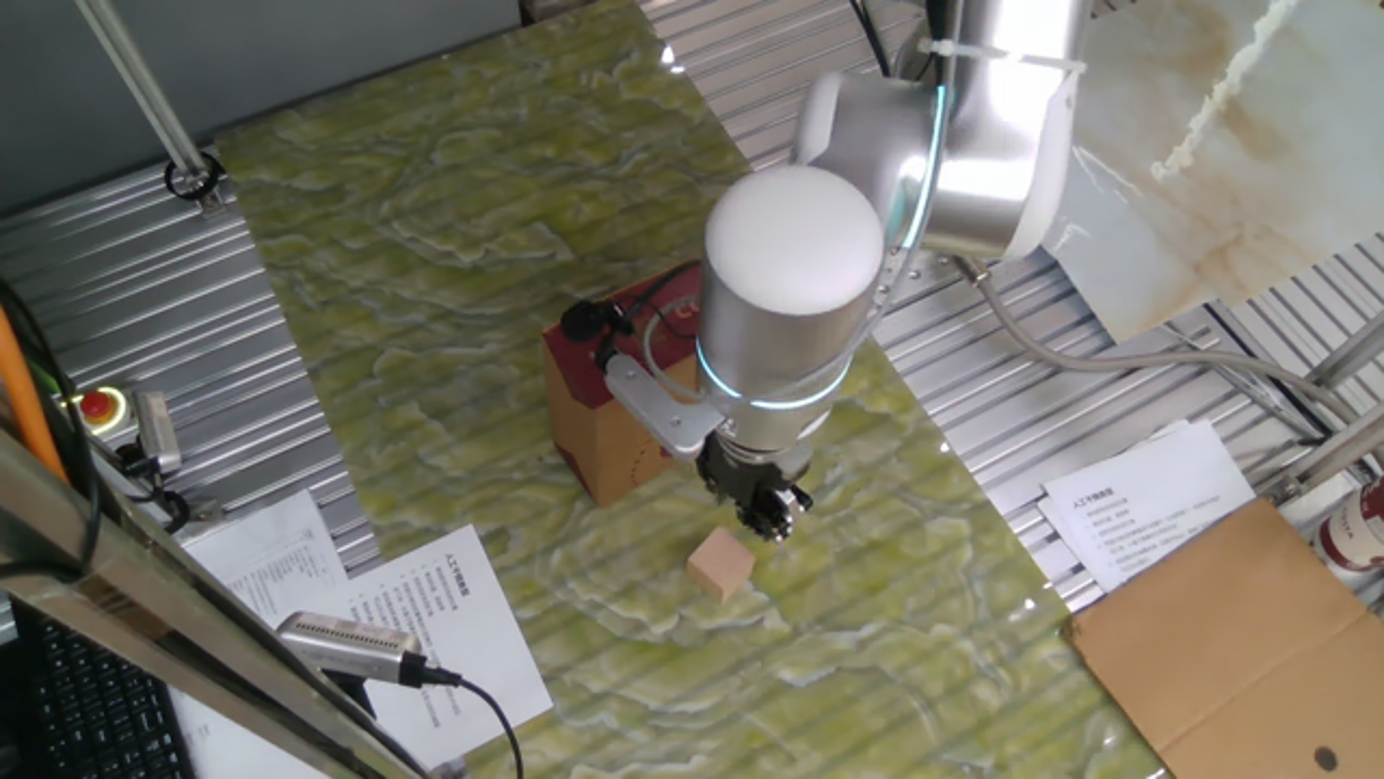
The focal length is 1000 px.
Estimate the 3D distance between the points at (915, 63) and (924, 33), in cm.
3.0
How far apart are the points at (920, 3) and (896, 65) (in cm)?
10.9
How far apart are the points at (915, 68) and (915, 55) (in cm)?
1.3
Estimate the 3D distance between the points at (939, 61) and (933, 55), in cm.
0.9
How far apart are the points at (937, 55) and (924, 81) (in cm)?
3.3
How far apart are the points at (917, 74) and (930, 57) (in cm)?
2.6
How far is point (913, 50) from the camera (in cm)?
101.2
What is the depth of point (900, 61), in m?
1.035
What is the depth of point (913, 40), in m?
1.020
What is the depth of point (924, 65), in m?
0.998
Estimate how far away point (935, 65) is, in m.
0.988
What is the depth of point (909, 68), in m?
1.018
